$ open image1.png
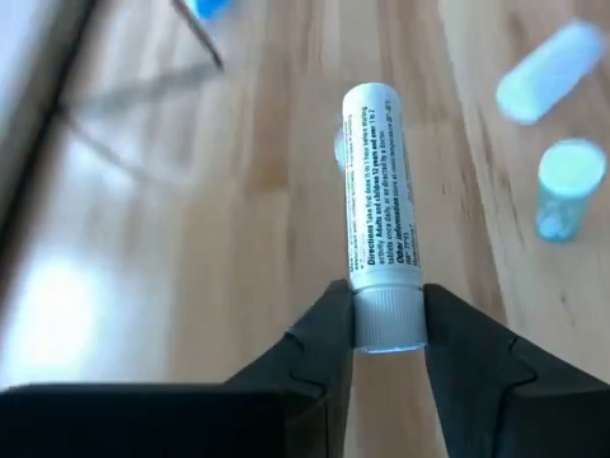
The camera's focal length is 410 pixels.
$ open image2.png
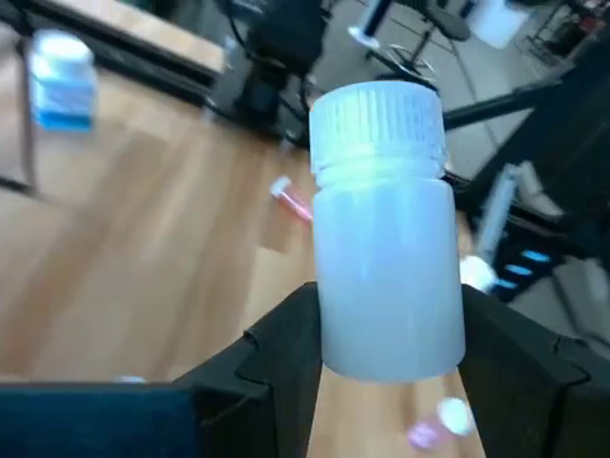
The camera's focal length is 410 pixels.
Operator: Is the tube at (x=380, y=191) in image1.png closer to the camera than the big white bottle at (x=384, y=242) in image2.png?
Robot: no
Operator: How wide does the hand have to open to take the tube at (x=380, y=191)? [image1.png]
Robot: approximately 0.7 in
